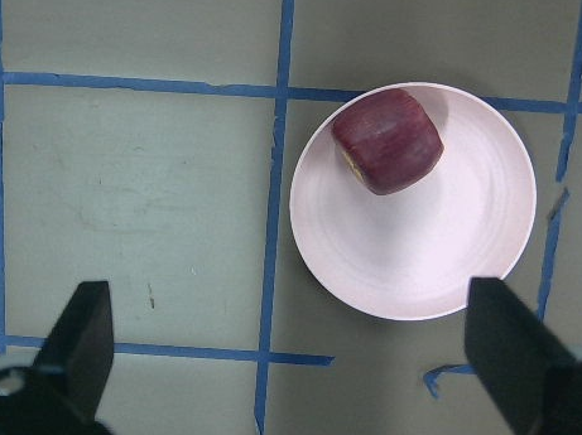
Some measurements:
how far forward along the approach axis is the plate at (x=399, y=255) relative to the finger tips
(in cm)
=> Roughly 32.9 cm
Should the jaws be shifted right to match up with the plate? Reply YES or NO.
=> YES
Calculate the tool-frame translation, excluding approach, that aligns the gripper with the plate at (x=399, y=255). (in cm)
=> 11.3 cm right and 11.9 cm down
